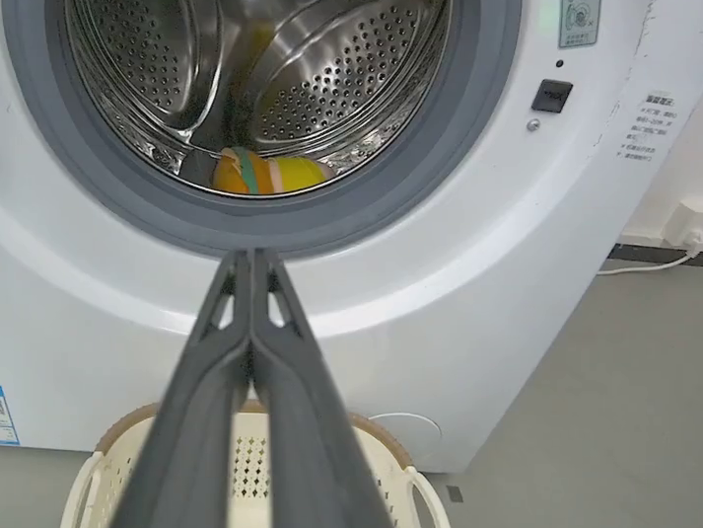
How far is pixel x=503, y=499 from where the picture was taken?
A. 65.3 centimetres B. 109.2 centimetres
A. 65.3 centimetres
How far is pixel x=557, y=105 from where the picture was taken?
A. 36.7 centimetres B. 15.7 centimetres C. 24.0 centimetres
A. 36.7 centimetres
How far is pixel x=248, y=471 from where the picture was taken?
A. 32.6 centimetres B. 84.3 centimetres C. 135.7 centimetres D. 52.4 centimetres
D. 52.4 centimetres
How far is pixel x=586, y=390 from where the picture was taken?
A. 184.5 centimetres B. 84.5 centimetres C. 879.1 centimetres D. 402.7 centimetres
B. 84.5 centimetres
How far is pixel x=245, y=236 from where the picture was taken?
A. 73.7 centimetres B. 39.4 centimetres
B. 39.4 centimetres
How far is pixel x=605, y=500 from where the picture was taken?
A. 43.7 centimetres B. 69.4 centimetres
B. 69.4 centimetres
